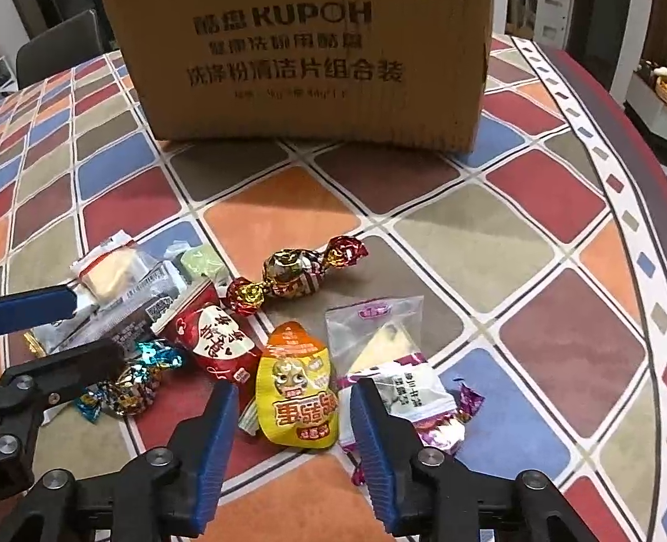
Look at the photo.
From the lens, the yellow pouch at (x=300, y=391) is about 0.12 m away.
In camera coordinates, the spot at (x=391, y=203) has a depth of 0.19 m.
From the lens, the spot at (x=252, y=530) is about 0.10 m away.
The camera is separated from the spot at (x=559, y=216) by 0.18 m.
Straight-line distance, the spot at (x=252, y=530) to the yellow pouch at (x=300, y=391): 0.06 m.
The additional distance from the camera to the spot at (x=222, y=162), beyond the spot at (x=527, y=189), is 0.03 m.
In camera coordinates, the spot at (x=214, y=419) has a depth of 0.09 m.
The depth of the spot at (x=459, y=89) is 0.17 m.
